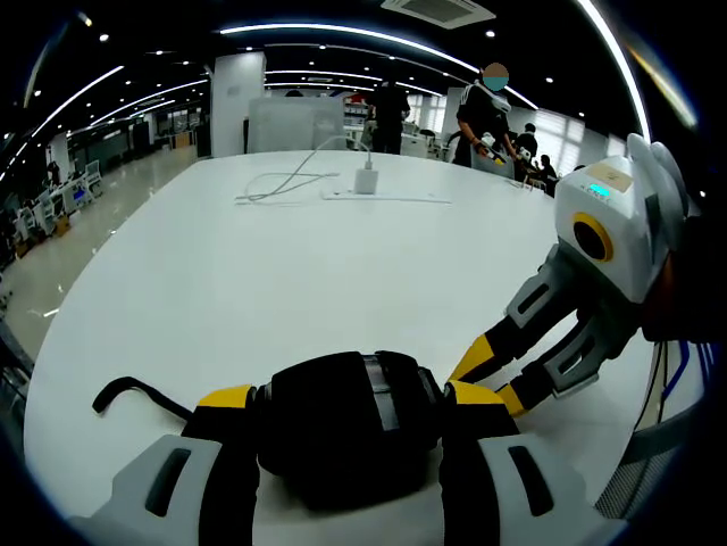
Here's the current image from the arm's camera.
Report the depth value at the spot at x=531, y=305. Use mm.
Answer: Estimated at 126 mm.
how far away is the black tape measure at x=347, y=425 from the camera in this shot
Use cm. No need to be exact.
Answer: I'd estimate 7 cm.
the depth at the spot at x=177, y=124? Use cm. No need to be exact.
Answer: I'd estimate 307 cm.
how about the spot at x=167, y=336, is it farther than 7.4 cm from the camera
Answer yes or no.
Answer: Yes
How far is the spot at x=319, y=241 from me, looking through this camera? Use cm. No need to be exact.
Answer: Estimated at 31 cm.
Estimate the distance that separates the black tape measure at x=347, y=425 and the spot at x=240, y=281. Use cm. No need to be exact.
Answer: About 21 cm.
